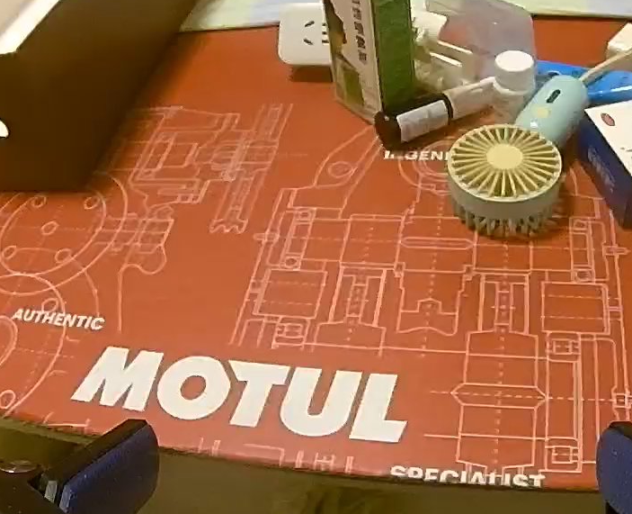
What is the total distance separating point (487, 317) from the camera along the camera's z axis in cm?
33.0

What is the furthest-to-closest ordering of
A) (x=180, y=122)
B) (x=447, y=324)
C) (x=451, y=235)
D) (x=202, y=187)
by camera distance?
1. (x=180, y=122)
2. (x=202, y=187)
3. (x=451, y=235)
4. (x=447, y=324)

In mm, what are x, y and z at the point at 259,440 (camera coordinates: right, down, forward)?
(-28, 86, 308)

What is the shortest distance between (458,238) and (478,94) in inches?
4.52

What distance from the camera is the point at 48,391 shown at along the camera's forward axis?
34.5cm

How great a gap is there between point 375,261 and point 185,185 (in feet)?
0.479

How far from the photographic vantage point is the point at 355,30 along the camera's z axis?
398 mm

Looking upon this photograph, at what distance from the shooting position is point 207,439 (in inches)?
12.30

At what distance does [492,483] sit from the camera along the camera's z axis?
27.4 centimetres

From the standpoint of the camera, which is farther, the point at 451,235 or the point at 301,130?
the point at 301,130

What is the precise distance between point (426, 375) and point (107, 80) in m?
0.320

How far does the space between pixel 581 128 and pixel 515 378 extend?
0.162 m

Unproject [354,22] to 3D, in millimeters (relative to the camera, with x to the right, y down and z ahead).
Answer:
(22, -143, 393)

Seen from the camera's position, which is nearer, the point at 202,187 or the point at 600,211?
the point at 600,211

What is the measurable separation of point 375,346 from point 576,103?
0.645ft

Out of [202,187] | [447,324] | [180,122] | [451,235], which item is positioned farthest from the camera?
[180,122]

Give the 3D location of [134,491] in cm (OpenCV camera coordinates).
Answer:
(-3.4, 4.2, 11.5)

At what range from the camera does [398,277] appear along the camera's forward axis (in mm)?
357

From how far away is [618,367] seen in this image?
0.974 feet

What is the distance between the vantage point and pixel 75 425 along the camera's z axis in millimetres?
328

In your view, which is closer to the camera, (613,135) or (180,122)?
(613,135)

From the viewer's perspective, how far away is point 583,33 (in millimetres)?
480

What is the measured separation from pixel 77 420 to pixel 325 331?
0.140 m
